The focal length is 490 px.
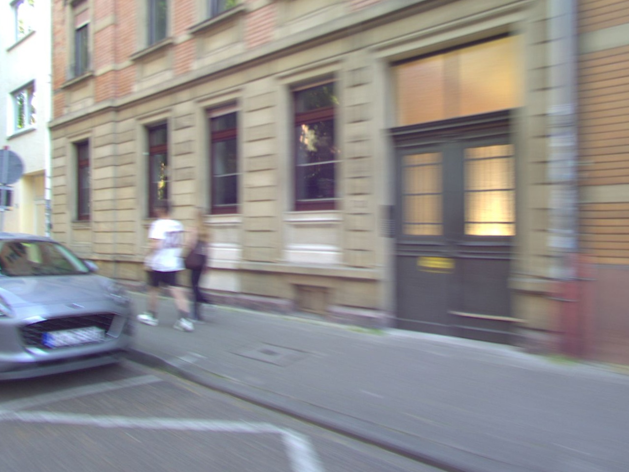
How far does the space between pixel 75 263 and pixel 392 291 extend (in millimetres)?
4065

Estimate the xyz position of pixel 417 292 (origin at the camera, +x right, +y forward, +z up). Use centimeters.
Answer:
(136, 652, -72)

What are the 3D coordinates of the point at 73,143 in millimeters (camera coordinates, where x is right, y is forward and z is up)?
(-6274, 12650, 2347)

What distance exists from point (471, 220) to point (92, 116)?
959cm

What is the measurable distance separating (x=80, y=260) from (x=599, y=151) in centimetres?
600

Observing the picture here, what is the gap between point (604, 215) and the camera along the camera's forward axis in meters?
5.00

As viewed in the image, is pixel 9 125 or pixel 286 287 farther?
pixel 9 125

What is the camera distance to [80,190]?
12.8 metres

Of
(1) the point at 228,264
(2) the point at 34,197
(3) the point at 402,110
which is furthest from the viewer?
(2) the point at 34,197

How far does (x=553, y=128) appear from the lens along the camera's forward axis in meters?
5.19

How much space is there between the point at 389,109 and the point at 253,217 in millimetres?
2904

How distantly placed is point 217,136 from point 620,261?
271 inches

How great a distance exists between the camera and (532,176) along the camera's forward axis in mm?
5370

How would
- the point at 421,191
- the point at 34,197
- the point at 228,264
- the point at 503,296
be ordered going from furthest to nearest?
the point at 34,197 > the point at 228,264 > the point at 421,191 > the point at 503,296

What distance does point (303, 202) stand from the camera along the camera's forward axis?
785 cm

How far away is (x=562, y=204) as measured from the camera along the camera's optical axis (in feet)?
17.0

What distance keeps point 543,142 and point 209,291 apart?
15.9ft

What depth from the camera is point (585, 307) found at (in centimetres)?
490

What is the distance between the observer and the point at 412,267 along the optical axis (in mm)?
6602

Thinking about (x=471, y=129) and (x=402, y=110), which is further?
(x=402, y=110)

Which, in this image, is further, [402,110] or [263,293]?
[263,293]

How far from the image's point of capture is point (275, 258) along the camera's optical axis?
7878mm

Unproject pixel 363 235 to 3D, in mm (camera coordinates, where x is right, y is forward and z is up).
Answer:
(668, 6801, 6)
